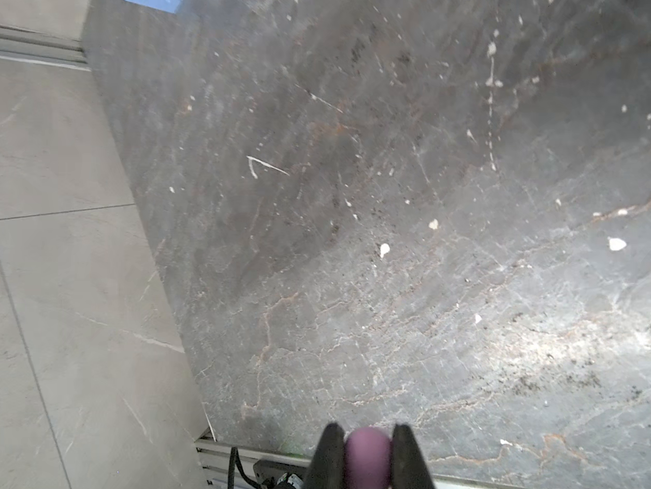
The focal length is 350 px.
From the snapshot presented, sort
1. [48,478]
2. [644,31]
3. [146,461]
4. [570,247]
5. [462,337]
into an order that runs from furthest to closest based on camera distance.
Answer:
[146,461] → [48,478] → [462,337] → [570,247] → [644,31]

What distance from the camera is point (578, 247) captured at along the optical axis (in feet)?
0.621

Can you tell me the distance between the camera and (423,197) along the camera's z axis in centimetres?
25.6

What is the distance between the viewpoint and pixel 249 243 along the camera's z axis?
43.2 centimetres

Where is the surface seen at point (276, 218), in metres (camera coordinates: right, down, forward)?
(-0.051, -0.026, 0.387)

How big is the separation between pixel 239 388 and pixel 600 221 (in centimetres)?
49.2

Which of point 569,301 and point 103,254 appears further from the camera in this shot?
point 103,254

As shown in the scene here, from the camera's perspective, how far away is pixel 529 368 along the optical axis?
224 mm

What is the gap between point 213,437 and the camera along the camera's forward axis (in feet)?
2.077

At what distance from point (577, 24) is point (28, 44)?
0.862 metres

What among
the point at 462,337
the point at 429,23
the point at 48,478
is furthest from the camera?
the point at 48,478

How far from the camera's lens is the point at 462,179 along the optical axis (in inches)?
9.13

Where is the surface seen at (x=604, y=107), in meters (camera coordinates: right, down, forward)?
(0.151, -0.069, 0.169)

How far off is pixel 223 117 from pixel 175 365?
48.8cm

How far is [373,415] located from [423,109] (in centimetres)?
26.9

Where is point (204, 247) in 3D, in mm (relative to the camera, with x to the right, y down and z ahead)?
(-164, 4, 513)

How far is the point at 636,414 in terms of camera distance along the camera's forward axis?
184mm

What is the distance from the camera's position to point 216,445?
0.628 m

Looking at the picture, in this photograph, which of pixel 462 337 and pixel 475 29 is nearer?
pixel 475 29

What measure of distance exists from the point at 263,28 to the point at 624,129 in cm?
30.9

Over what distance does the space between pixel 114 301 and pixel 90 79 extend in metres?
0.419

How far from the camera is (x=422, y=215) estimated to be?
260 mm

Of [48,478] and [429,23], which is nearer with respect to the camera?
[429,23]
